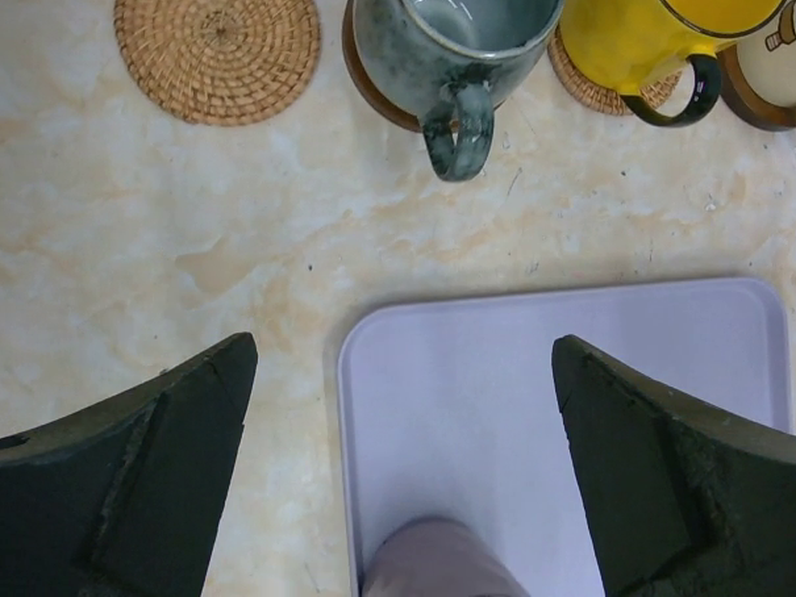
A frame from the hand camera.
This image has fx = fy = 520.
### If the yellow mug at pixel (636, 21) got shoved away from the grey-green cup at pixel (449, 76), would it move to the right from the camera's view?
yes

### To line up the gripper with the yellow mug at pixel (636, 21), which way, left or right, should the yellow mug at pixel (636, 21) be moved in the camera's view?
left

